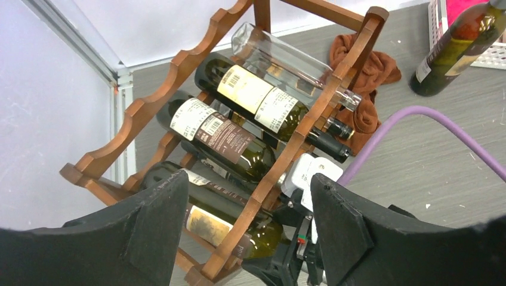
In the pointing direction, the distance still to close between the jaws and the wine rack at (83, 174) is 9 centimetres.
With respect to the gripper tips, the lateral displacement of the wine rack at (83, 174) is 21 centimetres left.
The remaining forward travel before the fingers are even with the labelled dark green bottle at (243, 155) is 15 centimetres.
